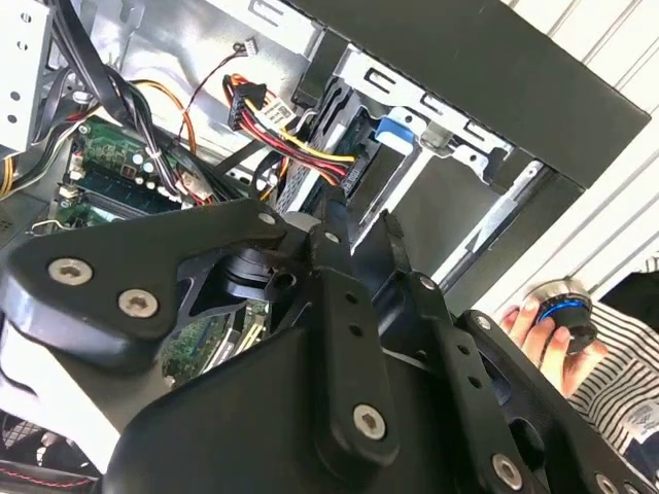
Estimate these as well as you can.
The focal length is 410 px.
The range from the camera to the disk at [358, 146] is 184 mm.
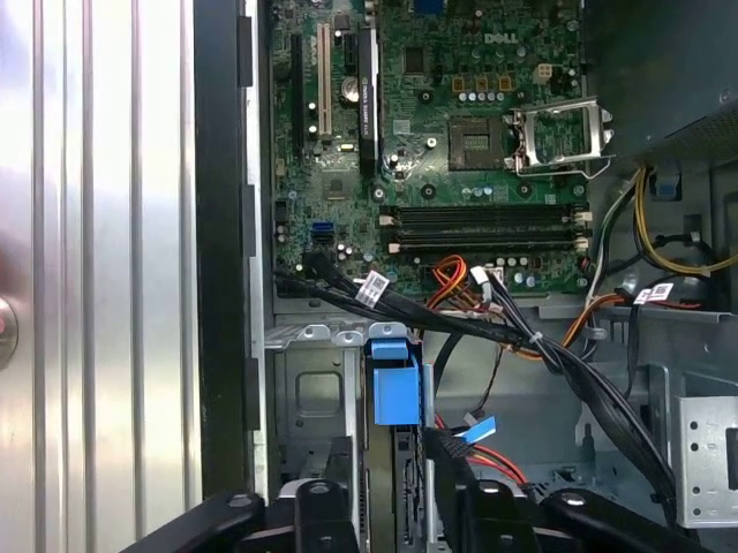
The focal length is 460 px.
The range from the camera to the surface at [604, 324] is 329 mm.
